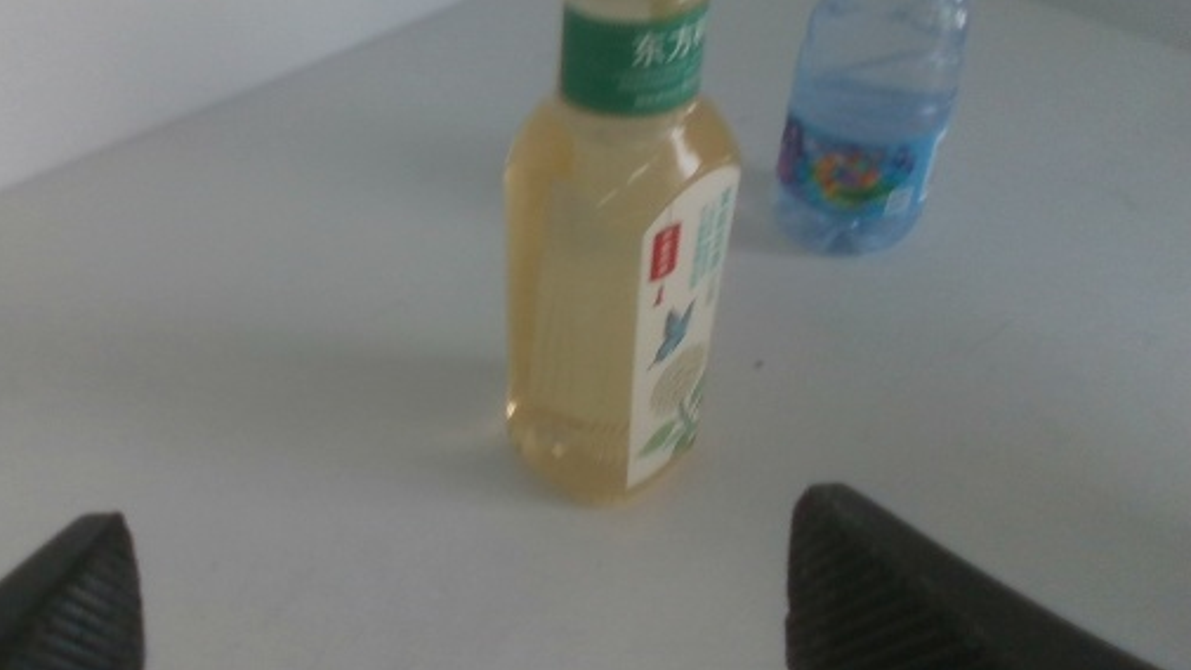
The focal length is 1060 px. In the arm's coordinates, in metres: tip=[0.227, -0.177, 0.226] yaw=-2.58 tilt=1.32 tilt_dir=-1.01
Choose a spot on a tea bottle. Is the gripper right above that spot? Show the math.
Tea bottle: pixel (614, 284)
Where the gripper would land: below the image
Gap right in the image ≈ 0.046 m
Gap up in the image ≈ 0.182 m
Image right, in the arm's axes = (cos(yaw), sin(yaw)) = (cos(-2.58), sin(-2.58)) = (-0.846, -0.533)
Image up, in the arm's axes = (-sin(yaw), cos(yaw)) = (0.533, -0.846)
Move = gap right · image right + gap up · image up = 0.046 · (-0.846, -0.533) + 0.182 · (0.533, -0.846) = (0.058, -0.178) m
Target = tip + move = (0.227, -0.177) + (0.058, -0.178) = (0.285, -0.355) m
Length of the move = √(0.058² + (-0.178)²) = 0.187 m
Lined up (within 0.02 m)? 0.187 ≥ 0.02, so no
